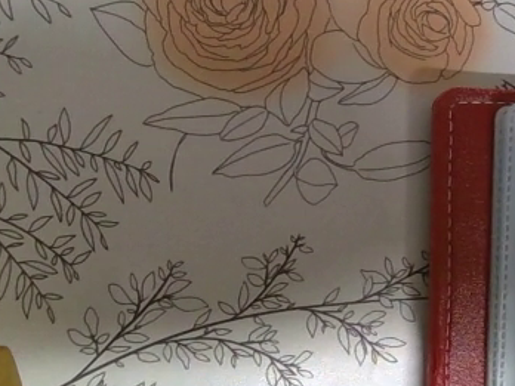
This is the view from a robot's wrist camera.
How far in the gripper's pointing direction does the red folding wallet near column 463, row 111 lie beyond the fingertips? Approximately 47 millimetres.
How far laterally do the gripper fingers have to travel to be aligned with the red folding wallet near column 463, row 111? 35 millimetres right.
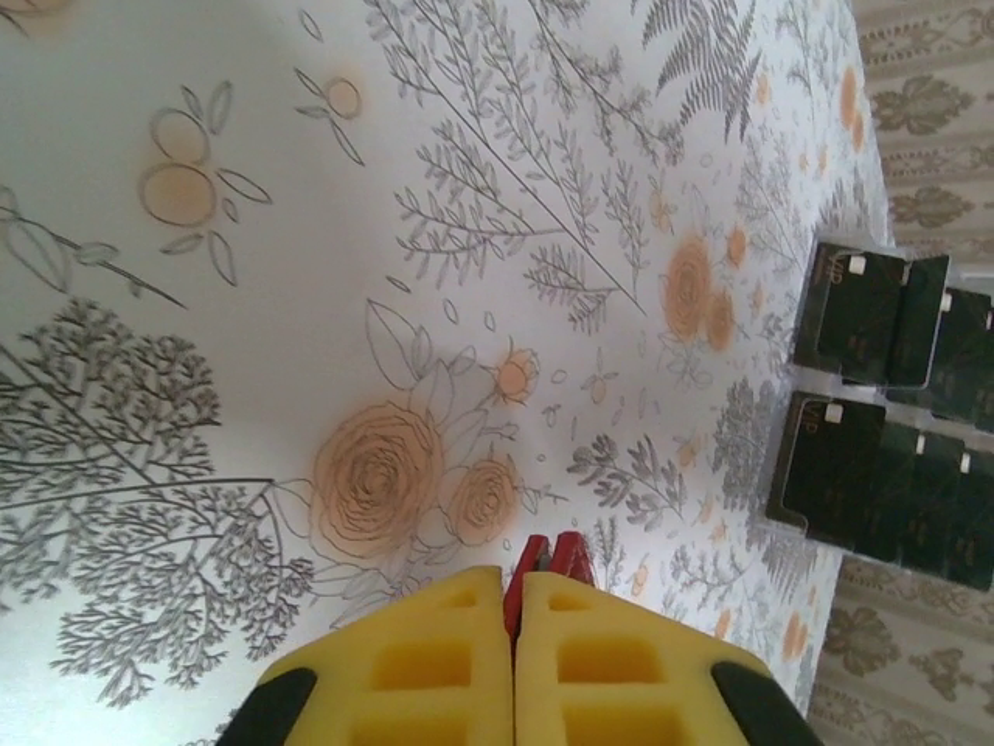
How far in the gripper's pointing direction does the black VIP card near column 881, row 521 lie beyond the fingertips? Approximately 222 millimetres.
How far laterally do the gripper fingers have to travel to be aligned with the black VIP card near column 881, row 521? 229 millimetres right.
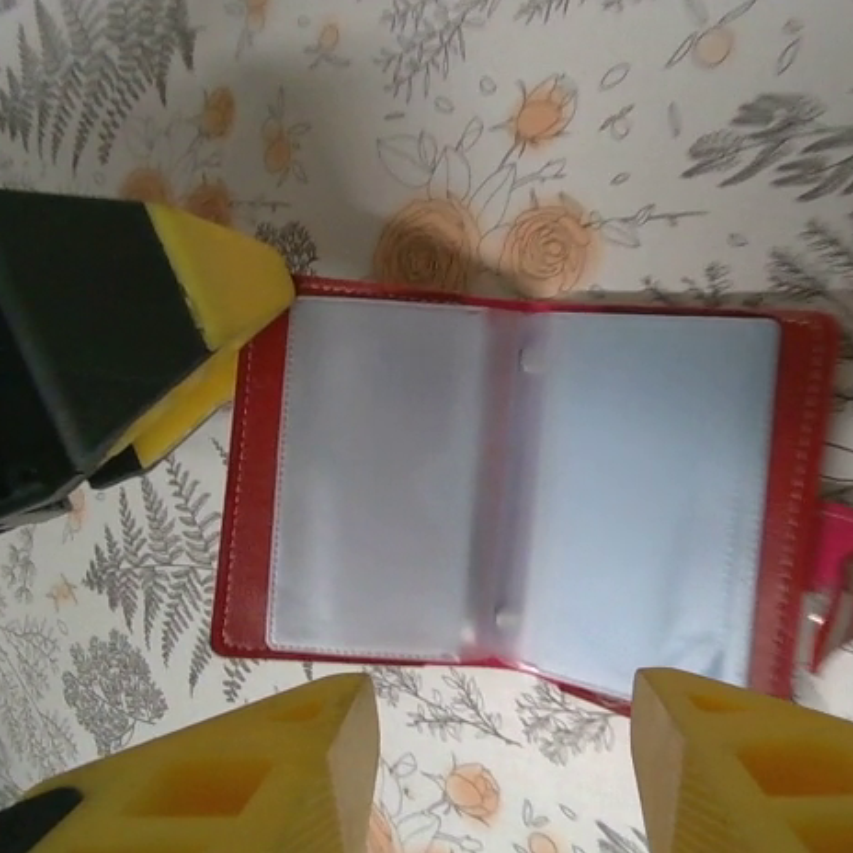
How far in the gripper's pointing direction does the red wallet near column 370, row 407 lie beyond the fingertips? Approximately 107 millimetres.
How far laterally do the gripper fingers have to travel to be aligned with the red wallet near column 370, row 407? 34 millimetres left.
